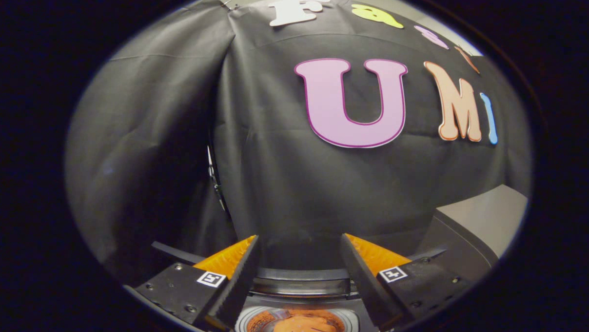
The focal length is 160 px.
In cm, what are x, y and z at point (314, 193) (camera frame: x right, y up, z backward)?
(5.2, -8.0, -40.5)

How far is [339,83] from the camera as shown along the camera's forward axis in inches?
13.57

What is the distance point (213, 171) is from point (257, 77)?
0.312 metres

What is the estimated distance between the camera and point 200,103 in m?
0.301

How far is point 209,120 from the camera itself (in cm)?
34.9

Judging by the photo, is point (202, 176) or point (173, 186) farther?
point (202, 176)

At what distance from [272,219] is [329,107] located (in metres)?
0.371

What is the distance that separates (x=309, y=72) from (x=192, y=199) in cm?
47.1

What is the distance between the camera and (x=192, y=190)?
1.076ft

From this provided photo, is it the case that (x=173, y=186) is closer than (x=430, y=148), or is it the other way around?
(x=173, y=186)

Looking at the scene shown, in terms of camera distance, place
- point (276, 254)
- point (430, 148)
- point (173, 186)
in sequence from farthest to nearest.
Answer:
1. point (276, 254)
2. point (430, 148)
3. point (173, 186)

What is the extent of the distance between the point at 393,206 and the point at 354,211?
0.383 ft

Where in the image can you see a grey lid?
[479, 226]

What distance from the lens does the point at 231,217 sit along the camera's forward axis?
40.7 centimetres

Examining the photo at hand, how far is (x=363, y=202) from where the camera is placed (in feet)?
1.265

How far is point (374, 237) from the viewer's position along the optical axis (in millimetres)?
379

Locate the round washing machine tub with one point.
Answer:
(298, 304)

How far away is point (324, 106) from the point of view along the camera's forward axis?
0.367 meters

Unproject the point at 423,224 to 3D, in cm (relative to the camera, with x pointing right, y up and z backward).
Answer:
(40.9, -20.6, -34.9)
